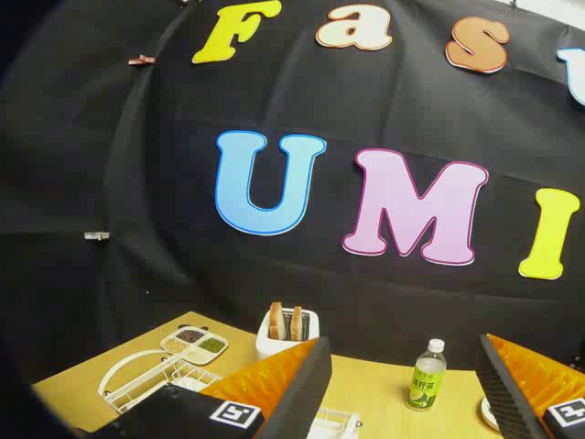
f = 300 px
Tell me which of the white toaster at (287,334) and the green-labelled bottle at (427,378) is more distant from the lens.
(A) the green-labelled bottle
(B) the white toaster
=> B
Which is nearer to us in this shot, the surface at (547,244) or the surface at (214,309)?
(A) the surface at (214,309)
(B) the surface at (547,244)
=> B
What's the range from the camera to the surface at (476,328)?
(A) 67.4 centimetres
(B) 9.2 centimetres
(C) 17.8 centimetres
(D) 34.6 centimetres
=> A
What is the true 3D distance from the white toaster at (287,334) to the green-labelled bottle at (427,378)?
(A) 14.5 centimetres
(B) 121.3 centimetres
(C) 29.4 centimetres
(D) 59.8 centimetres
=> C
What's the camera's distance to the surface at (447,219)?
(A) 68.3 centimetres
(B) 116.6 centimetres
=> A
